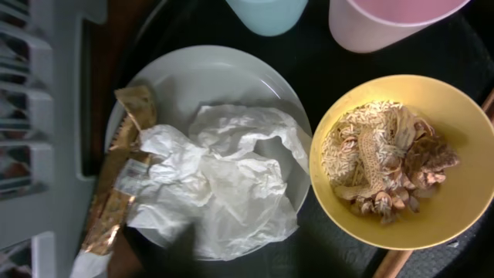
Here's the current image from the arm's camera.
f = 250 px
Left or right: which direction should I push the round black tray at pixel [443, 53] to close its gap with the photo's centre line?
[A] right [B] left
B
If a perception system reported the pink cup's side relative to the gripper in the camera view without error, which side would it report, left or right?
[A] right [B] left
A
If this image were split down the middle into two tiles, which tile would hold the pink cup, right or left?
[A] left [B] right
B
